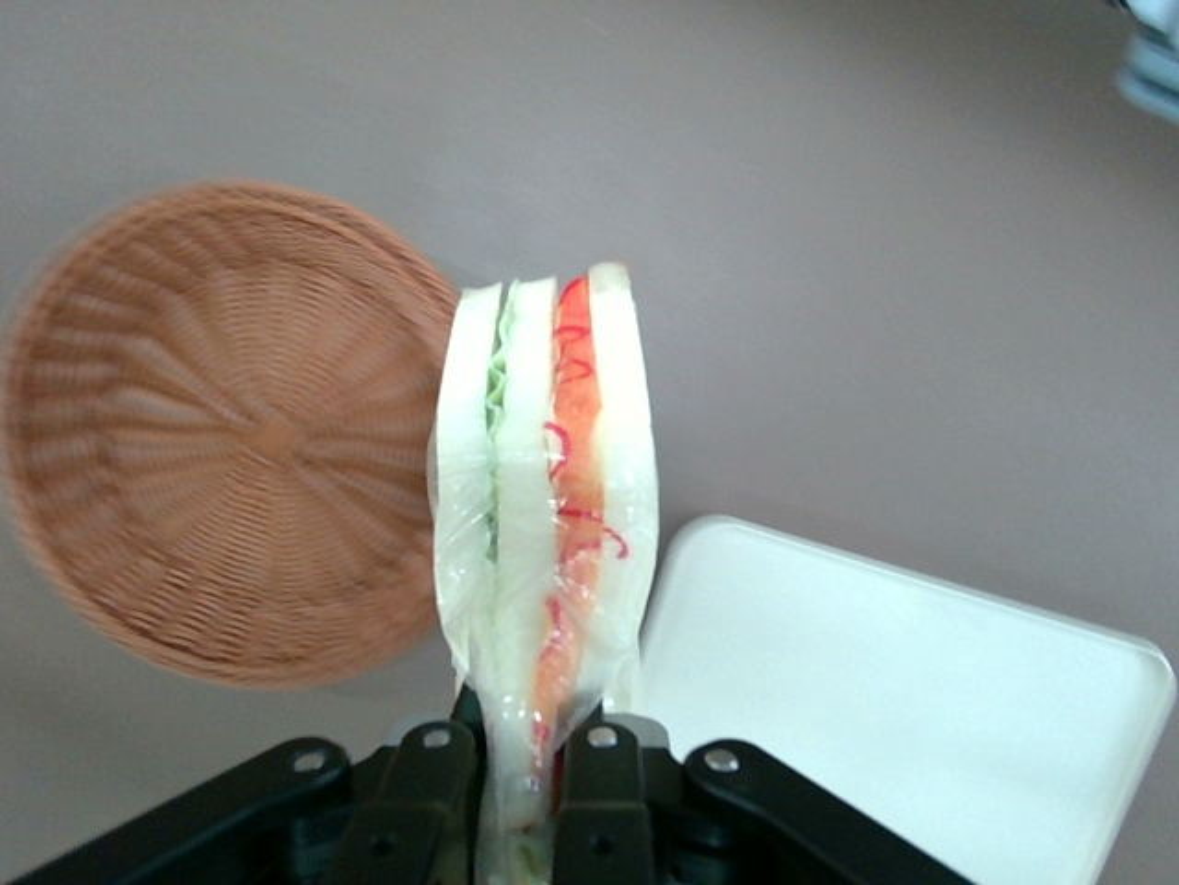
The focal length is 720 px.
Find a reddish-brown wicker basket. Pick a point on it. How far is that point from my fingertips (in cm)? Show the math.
Where the fingertips would meet: at (541, 681), depth ≈ 16.3 cm
Reddish-brown wicker basket: at (227, 358), depth ≈ 44.3 cm
Forward = object depth − fingertip depth = 44.3 − 16.3 = 28.0 cm
Right of the fingertips ≈ -21.6 cm
Down from the fingertips ≈ -11.1 cm
Straight-line distance = √(forward² + right² + down²) = √(28.0² + (-21.6)² + (-11.1)²) = 37.1 cm
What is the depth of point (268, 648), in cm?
44.0
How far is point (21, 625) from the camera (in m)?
0.47
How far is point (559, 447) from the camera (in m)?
0.15
